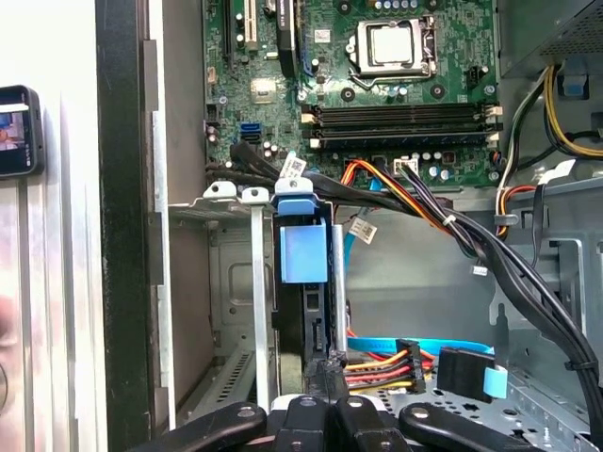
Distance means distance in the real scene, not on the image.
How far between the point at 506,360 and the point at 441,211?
0.156 meters

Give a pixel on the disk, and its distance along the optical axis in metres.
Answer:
[311,315], 0.176 metres

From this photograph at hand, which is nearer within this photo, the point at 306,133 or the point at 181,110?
the point at 181,110

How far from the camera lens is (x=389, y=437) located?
0.298 feet

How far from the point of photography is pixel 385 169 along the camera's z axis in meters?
0.303

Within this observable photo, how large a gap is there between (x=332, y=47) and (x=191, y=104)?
0.424ft

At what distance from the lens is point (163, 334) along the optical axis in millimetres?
161

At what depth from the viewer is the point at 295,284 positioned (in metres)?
0.175

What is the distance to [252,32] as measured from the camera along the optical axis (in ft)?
0.988

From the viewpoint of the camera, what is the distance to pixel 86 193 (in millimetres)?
332

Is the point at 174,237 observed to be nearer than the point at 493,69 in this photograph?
Yes

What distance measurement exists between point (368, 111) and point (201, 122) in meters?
0.137

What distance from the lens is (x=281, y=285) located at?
0.573 ft

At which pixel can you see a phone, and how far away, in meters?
[14, 133], 0.322 meters

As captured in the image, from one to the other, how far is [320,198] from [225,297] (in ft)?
0.440

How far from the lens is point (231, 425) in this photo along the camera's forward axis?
0.329 feet

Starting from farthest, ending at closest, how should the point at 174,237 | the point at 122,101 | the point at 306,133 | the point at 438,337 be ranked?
the point at 438,337, the point at 306,133, the point at 174,237, the point at 122,101

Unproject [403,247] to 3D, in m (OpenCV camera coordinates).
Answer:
(0.090, 0.015, 0.328)

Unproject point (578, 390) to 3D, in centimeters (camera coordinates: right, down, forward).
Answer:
(17.4, 10.0, 23.1)
